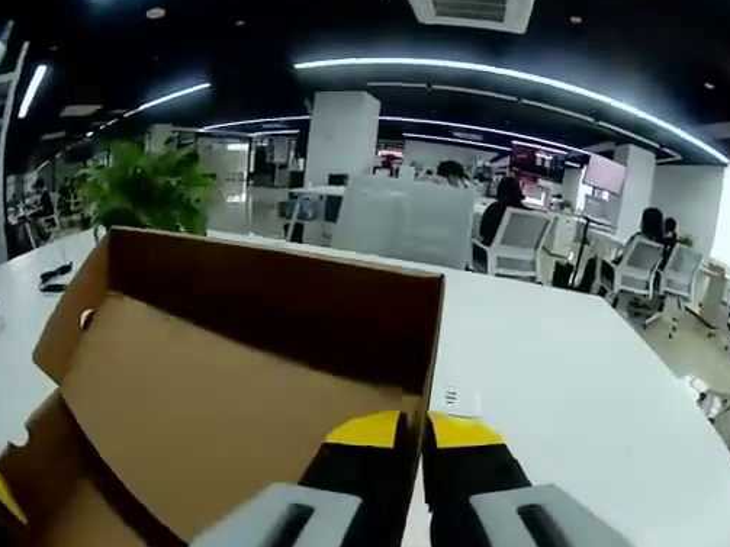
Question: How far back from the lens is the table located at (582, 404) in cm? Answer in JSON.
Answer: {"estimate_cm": 33.0}

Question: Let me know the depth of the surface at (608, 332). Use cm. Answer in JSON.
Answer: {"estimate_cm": 53.5}

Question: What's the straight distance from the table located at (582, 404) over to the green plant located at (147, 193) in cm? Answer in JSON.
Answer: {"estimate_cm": 83.4}

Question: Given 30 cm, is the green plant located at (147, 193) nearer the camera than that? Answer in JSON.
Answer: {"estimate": false}

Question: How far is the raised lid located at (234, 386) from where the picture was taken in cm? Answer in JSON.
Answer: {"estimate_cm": 14.6}

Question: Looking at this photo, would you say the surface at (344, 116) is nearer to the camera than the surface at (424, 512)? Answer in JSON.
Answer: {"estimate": false}

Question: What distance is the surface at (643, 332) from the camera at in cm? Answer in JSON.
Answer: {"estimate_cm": 210.9}

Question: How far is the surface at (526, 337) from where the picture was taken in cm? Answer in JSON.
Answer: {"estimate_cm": 52.4}

